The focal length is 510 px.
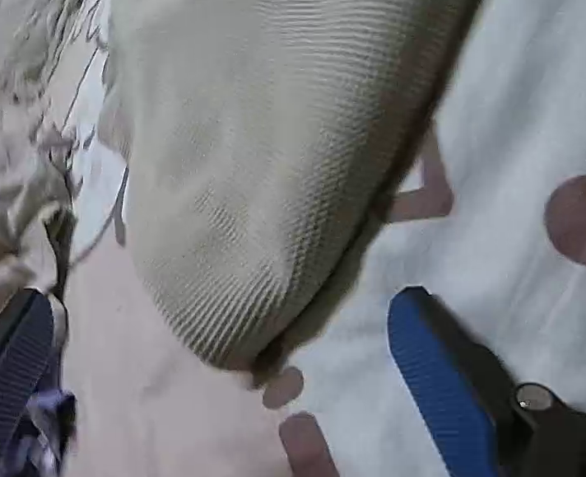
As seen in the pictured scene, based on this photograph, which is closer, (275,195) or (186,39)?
(275,195)

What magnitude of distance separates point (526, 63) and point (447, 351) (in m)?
0.07

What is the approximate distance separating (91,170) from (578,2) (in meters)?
0.40

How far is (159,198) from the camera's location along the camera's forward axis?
186 mm

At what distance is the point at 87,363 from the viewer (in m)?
0.26

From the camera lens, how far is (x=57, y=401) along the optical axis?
0.26 meters

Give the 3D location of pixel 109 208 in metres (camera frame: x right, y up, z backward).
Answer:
(-0.124, 0.019, -0.329)

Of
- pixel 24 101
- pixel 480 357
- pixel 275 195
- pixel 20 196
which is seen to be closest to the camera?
pixel 480 357

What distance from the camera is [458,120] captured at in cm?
11.6

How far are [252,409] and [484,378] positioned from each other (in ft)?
0.25

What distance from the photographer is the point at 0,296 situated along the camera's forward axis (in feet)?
1.08

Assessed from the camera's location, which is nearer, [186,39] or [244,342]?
[244,342]

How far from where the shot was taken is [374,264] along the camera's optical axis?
12.6 centimetres

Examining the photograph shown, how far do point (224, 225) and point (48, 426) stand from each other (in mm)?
189

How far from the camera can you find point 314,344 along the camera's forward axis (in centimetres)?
13.2

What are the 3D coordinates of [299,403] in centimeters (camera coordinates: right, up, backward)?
(0.3, -4.3, -12.7)

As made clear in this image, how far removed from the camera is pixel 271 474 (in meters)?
0.12

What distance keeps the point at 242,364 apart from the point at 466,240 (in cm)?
7.3

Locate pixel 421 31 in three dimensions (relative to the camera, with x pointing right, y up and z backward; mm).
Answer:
(31, 47, -108)

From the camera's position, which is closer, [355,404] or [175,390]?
[355,404]

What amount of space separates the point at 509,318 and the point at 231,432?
0.289 feet

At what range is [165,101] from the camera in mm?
201

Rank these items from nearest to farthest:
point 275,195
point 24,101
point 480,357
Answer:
point 480,357, point 275,195, point 24,101
